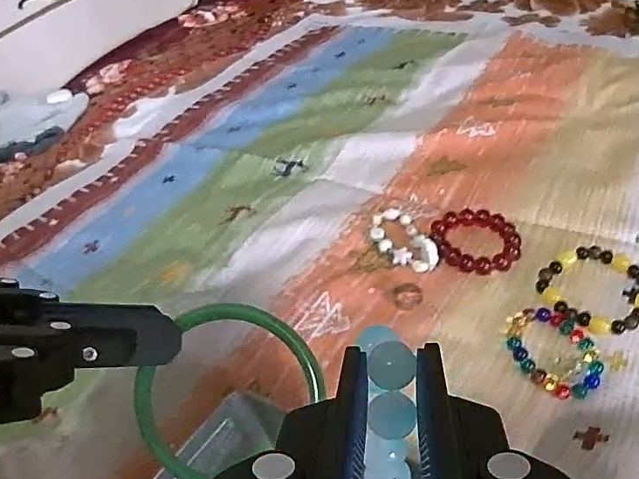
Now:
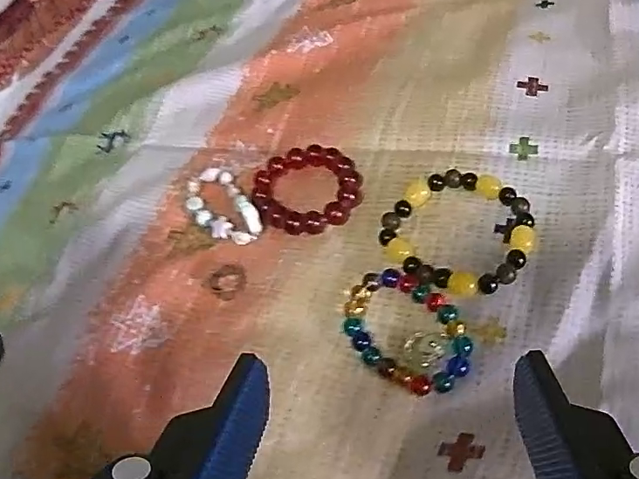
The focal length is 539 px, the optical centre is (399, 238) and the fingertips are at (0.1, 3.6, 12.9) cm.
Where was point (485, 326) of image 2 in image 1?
[613, 357]
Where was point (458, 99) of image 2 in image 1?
[598, 197]
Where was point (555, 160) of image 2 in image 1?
out of view
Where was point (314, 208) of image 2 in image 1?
[484, 255]
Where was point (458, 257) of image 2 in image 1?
[596, 307]
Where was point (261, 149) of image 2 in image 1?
[433, 204]
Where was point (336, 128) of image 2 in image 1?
[500, 201]
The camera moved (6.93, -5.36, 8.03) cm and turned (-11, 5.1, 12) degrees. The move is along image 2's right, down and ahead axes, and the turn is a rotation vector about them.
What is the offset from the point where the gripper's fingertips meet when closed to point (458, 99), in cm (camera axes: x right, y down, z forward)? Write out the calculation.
In image 1: (598, 197)
Lens distortion: too large to triangulate
Estimated depth ≈ 33.8 cm
Right of the camera ≈ 3.8 cm
Down from the camera ≈ -9.0 cm
Offset = (right, down, depth) − fingertips = (3.8, -9.0, 33.8) − (0.1, 3.6, 12.9) = (3.7, -12.6, 20.9) cm
Between the fingers? no
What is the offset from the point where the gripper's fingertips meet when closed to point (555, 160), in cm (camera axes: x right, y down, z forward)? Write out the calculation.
In image 1: out of view, so can't triangulate
Estimated depth ≈ 29.1 cm
Right of the camera ≈ 8.8 cm
Down from the camera ≈ -4.4 cm
Offset = (right, down, depth) − fingertips = (8.8, -4.4, 29.1) − (0.1, 3.6, 12.9) = (8.7, -8.0, 16.2) cm
Between the fingers? no
